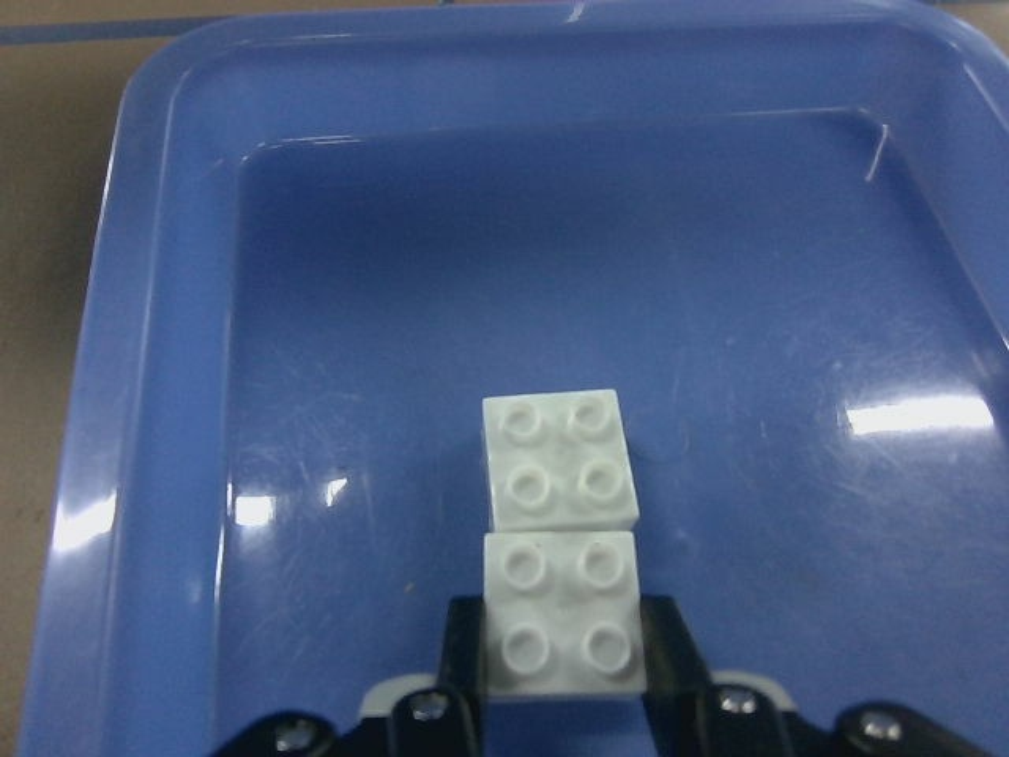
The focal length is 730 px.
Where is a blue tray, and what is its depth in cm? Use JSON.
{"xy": [719, 212], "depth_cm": 22.9}
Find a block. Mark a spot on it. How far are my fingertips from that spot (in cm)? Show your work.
Where the fingertips would meet: pixel (563, 647), depth ≈ 16.0 cm
Block: pixel (558, 466), depth ≈ 16.2 cm
Ahead = object depth − fingertip depth = 16.2 − 16.0 = 0.2 cm
Right of the fingertips ≈ -0.1 cm
Down from the fingertips ≈ -3.9 cm
Distance = √(ahead² + right² + down²) = √(0.2² + (-0.1)² + (-3.9)²) = 3.9 cm
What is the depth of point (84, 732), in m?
0.13
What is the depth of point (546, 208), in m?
0.23
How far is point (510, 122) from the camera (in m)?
0.24
